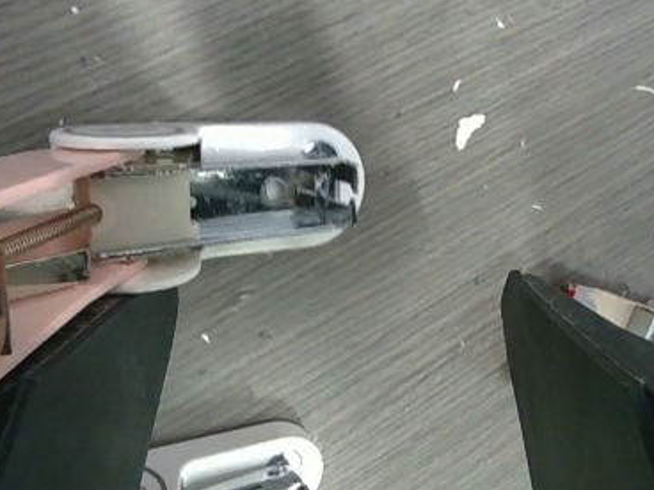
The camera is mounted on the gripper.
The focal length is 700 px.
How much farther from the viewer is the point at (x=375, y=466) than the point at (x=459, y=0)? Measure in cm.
5.0
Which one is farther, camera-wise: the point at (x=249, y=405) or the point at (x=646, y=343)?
point at (x=249, y=405)
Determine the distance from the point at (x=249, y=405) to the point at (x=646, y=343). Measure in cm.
10.6
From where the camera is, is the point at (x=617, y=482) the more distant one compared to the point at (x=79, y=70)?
No
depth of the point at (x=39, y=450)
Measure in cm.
8.6
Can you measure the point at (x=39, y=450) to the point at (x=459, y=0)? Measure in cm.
12.9
